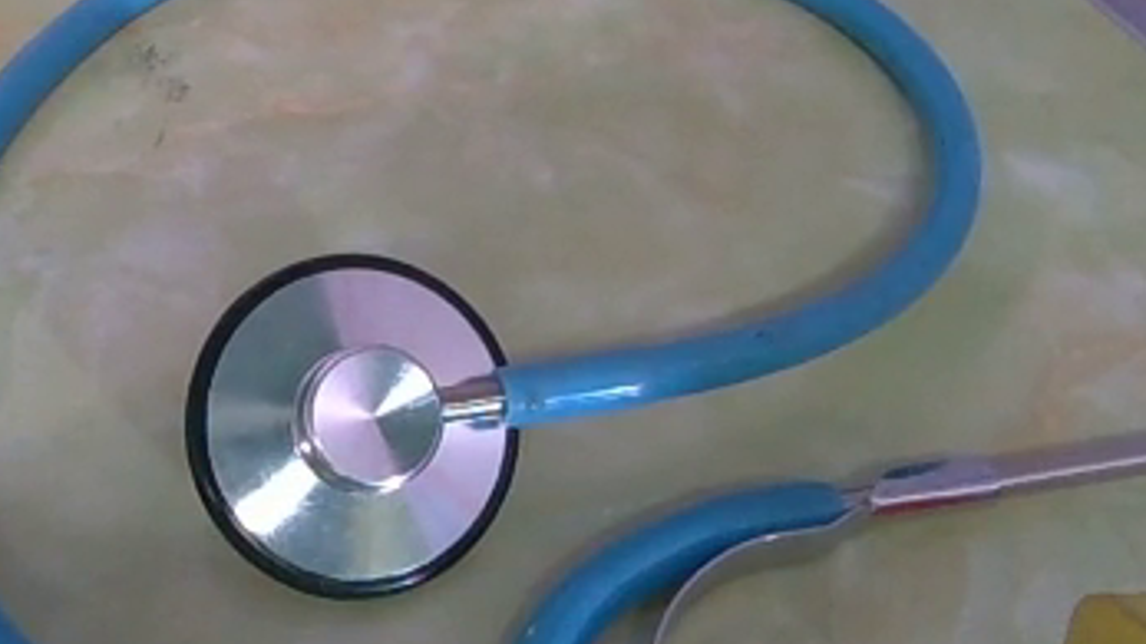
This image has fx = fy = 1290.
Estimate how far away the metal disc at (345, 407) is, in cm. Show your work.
True size ≈ 4.5 cm
Opposite edges: (320, 258), (378, 594)
Apparent size = √((378 - 320)² + (594 - 258)²) = 341 px
Depth = focal length × true size / apparent size = 1290 × 4.5 / 341 = 17.0 cm
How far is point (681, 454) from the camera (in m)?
0.19
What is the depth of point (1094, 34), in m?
0.26
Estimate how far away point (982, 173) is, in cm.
21.9
